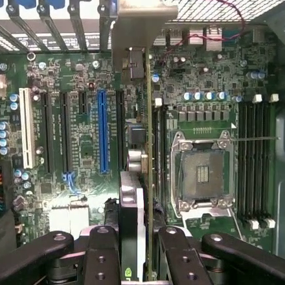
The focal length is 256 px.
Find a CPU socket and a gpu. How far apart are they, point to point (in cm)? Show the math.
CPU socket: at (204, 175), depth ≈ 30.0 cm
Gpu: at (136, 213), depth ≈ 11.9 cm
Offset across the image ≈ 9.2 cm
Depth offset = 30.0 − 11.9 = 18.1 cm
Distance = √(offset across the image² + depth offset²) = √(9.2² + 18.1²) = 20.3 cm
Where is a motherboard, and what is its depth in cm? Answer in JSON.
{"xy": [81, 136], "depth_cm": 28.6}
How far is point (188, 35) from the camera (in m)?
0.259
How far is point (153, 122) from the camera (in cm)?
29.0
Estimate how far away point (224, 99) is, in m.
0.294
